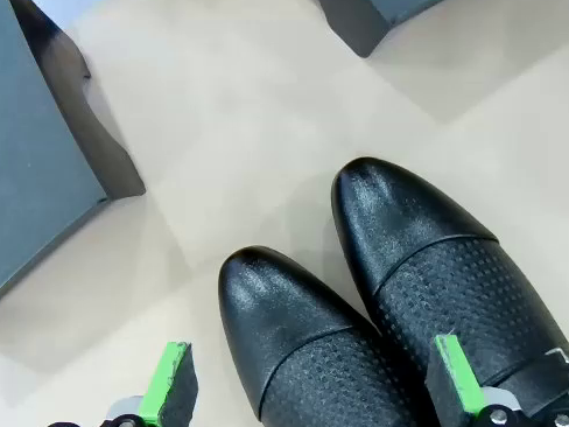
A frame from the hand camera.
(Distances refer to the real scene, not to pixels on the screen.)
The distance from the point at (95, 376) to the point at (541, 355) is 27.8 cm.
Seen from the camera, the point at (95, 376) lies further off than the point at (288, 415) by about 6.7 cm.
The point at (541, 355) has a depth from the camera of 15.4 cm.
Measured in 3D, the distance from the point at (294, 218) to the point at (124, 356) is 15.0 cm.
